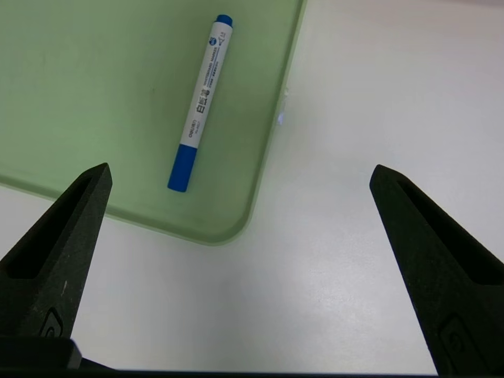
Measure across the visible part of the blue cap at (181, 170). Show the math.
Physical span ≈ 3.8 cm
Opposite edges: (176, 190), (189, 145)
Apparent span = √((189 - 176)² + (190 - 145)²) = 47 px
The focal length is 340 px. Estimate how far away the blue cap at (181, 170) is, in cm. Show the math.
Distance from the camera = focal length · physical span / apparent span = 340 · 3.8 / 47 = 27.5 cm
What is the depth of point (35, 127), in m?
0.317
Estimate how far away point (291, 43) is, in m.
0.270
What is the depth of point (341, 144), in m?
0.271
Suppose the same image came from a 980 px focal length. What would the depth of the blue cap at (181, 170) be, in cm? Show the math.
Distance from the camera = focal length · physical span / apparent span = 980 · 3.8 / 47 = 79.2 cm
